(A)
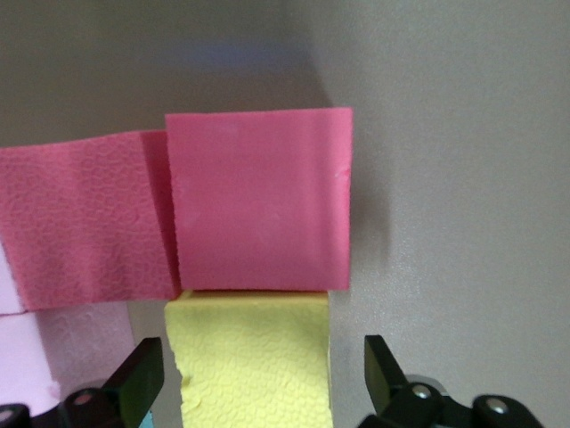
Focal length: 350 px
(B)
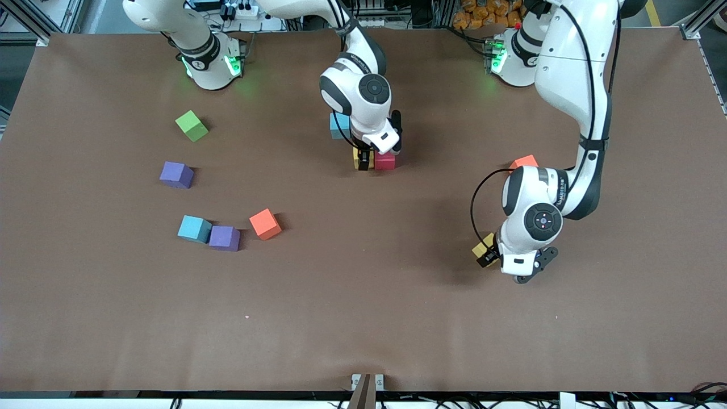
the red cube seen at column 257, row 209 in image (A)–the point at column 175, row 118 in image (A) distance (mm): 39
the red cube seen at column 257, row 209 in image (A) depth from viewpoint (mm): 113
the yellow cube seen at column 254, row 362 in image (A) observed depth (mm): 122
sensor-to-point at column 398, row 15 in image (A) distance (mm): 149
